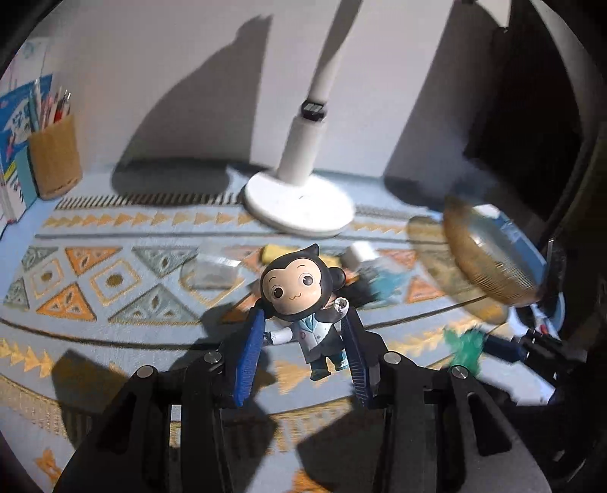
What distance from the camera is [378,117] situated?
0.354 metres

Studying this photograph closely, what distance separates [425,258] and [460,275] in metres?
0.077

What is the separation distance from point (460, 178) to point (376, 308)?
51.2 cm

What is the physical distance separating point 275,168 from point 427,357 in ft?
1.199

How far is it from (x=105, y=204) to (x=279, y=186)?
0.257 metres

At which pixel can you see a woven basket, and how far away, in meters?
[489,258], 0.229 meters

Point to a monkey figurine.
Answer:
(300,300)

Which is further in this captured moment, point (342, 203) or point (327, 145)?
point (327, 145)

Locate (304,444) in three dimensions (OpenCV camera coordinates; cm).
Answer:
(0.2, 13.1, 12.0)

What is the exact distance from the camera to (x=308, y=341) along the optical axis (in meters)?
0.113

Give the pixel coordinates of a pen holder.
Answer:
(55, 159)

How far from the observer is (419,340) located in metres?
0.209

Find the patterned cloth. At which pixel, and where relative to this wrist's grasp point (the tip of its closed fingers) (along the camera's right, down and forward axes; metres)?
[114, 281], offset (-0.174, -0.008, 0.036)

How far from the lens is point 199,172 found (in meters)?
0.332

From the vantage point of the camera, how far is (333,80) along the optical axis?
0.799ft

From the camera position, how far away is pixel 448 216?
1.008 ft

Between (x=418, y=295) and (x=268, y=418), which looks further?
(x=418, y=295)

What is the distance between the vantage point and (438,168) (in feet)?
1.512

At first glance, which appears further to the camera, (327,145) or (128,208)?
(327,145)

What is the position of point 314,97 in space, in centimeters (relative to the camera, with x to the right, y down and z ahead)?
(1.8, -20.2, 25.5)

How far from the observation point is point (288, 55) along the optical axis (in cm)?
25.3
